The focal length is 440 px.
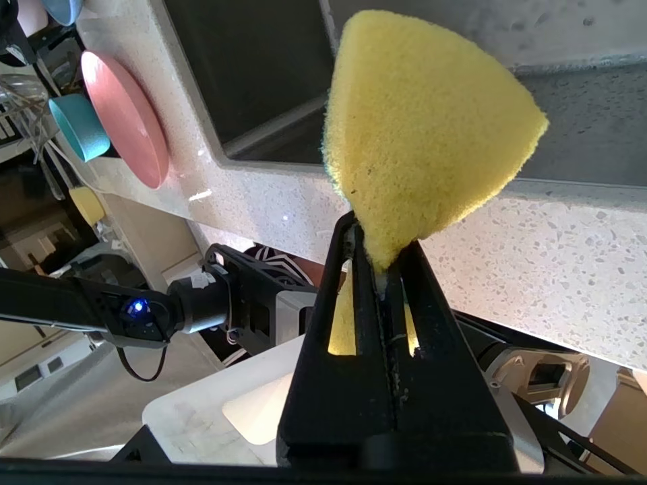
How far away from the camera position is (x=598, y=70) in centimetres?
36.1

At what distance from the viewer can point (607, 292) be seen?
0.23 metres

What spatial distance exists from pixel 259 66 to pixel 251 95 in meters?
0.04

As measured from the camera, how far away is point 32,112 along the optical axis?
110.1cm

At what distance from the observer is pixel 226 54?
0.51 metres

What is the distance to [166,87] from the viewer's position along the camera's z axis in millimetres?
535

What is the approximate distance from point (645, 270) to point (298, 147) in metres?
0.35

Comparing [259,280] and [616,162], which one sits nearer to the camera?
[616,162]

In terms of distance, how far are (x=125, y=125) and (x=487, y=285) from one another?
1.870 ft

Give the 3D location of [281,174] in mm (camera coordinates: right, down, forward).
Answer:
(-42, -67, 429)

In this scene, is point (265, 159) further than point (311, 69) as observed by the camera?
No

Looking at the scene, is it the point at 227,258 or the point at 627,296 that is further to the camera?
the point at 227,258

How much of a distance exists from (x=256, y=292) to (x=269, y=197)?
246 mm

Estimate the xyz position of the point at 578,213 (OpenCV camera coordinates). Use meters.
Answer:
(0.130, -0.015, 0.218)

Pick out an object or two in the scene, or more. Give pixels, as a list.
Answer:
- sponge (424, 121)

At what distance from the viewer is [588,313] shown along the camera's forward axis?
0.24m

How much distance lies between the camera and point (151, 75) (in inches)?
21.60

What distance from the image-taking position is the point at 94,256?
1.46 meters
